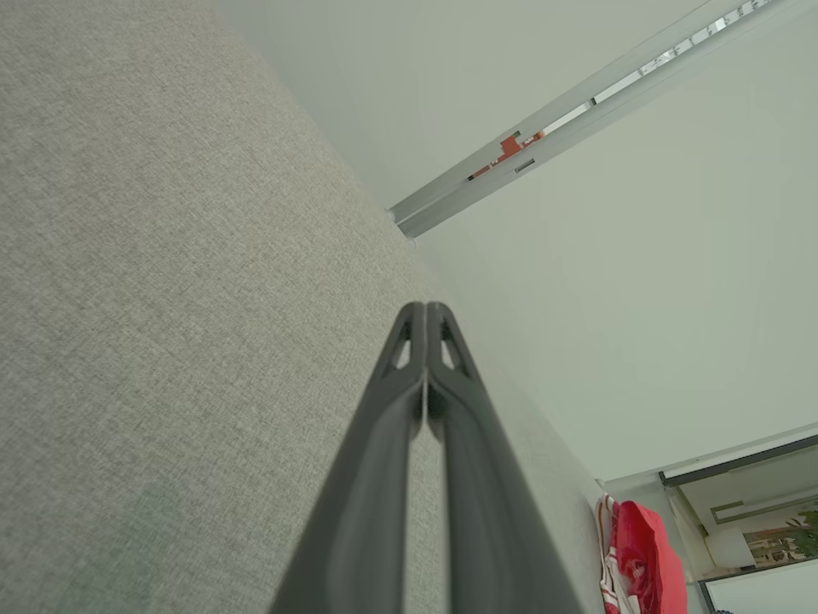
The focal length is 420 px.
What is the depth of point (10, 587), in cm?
10.9
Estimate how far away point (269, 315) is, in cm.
22.3
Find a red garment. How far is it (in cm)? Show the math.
Position in the image: (652, 568)
Opposite edges: (619, 569), (673, 551)
Size in the image = sqrt((673 - 619)^2 + (569 - 551)^2) = 57 px
Physical size ≈ 6.6 cm
Distance = focal length * physical size / size in the image = 420 * 6.6 / 57 = 48.6 cm
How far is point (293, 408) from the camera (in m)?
0.21
